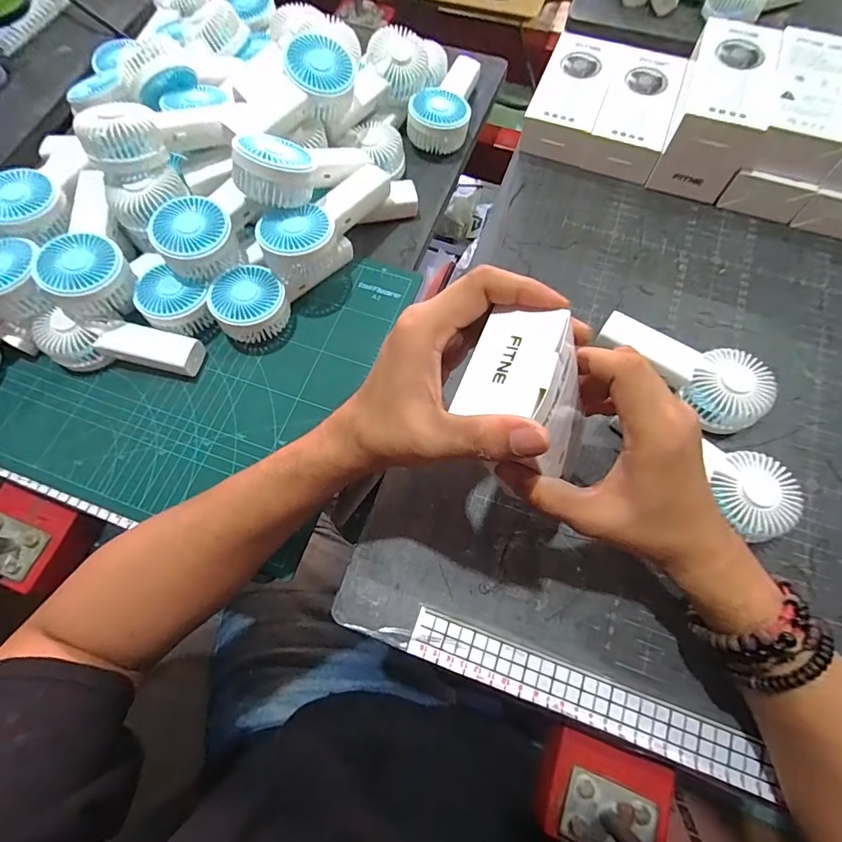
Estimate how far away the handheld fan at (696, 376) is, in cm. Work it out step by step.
Opposite edges: (616, 311), (757, 422)
True size ≈ 15.0 cm
Size in pixels = √((757 − 616)² + (422 − 311)²) = 179 px
Focal length ≈ 460 px
Depth = focal length × true size / size in pixels = 460 × 15.0 / 179 = 38.5 cm
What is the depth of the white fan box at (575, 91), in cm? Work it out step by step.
Opposite edges: (589, 37), (546, 158)
True size ≈ 14.1 cm
Size in pixels = √((589 − 546)² + (158 − 37)²) = 128 px
Depth = focal length × true size / size in pixels = 460 × 14.1 / 128 = 50.7 cm
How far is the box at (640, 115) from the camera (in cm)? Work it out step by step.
Opposite edges: (656, 52), (614, 177)
True size ≈ 14.0 cm
Size in pixels = √((656 − 614)² + (177 − 52)²) = 132 px
Depth = focal length × true size / size in pixels = 460 × 14.0 / 132 = 48.8 cm
